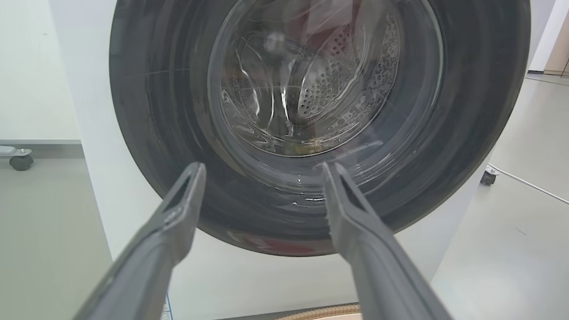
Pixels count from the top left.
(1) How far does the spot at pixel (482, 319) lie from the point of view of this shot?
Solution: 69.3 centimeters
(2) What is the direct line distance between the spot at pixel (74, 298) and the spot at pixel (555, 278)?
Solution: 119.8 centimeters
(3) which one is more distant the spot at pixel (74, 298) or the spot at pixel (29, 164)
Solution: The spot at pixel (29, 164)
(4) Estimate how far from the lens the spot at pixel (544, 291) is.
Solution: 79.1 centimeters
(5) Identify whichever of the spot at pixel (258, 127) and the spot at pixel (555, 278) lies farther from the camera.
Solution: The spot at pixel (555, 278)
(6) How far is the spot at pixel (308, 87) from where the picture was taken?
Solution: 42.5 centimeters
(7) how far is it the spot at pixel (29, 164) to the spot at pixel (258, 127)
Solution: 90.0 centimeters
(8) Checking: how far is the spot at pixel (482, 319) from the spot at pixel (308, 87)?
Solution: 68.3 centimeters
